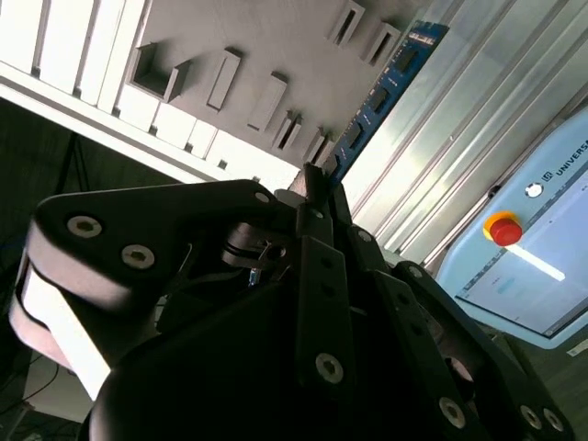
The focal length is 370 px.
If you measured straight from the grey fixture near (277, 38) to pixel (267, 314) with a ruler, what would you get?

Approximately 0.304 meters.

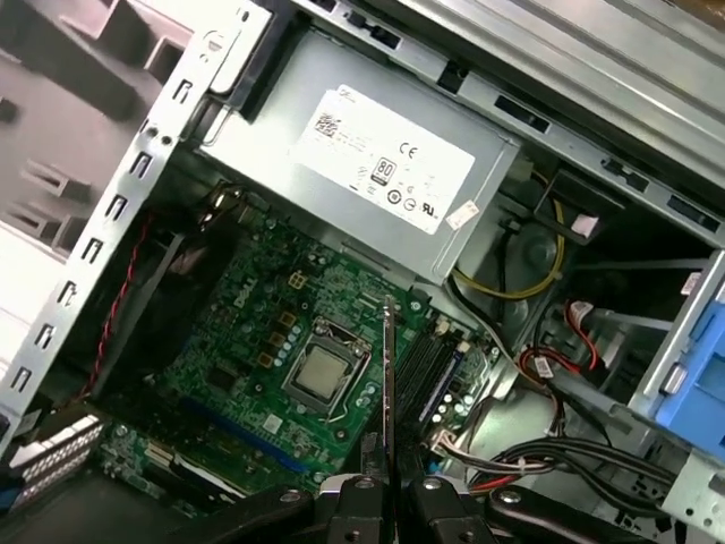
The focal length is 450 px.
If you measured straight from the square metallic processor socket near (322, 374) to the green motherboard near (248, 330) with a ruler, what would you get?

Approximately 0.067 meters.

